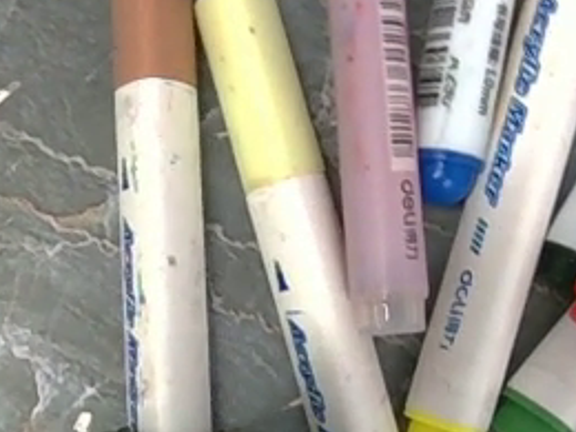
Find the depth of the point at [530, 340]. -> Approximately 15.4 cm.
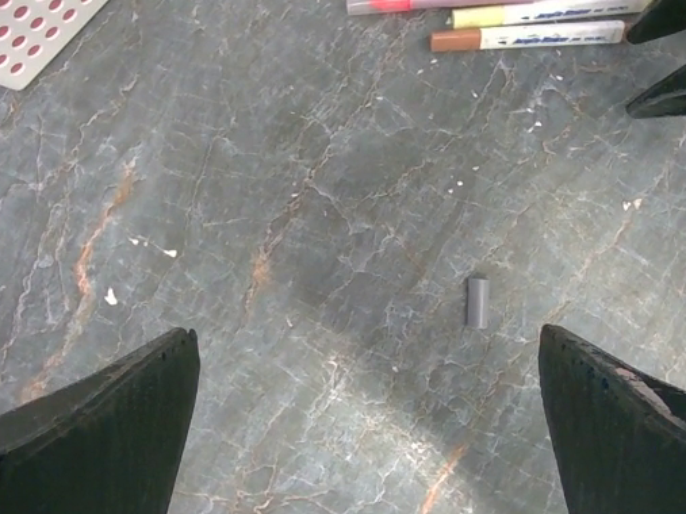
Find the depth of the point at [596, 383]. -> Approximately 10.6 cm.
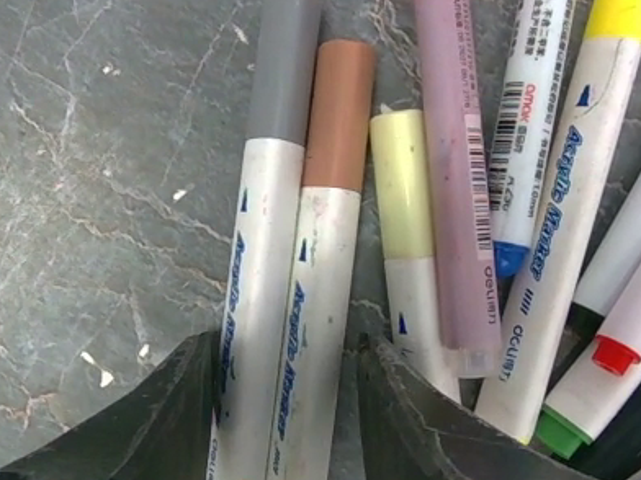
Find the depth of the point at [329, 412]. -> Approximately 14.7 cm.
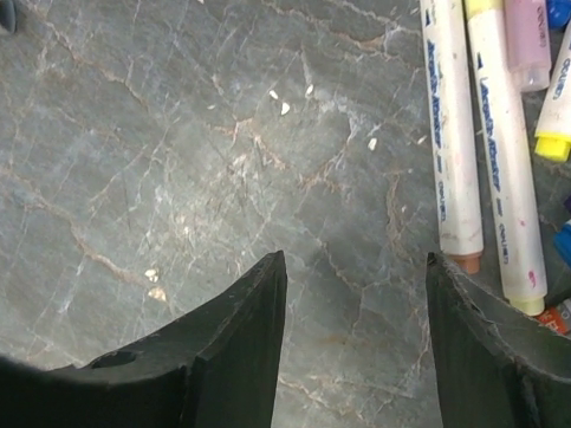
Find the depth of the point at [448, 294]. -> Approximately 10.6 cm.
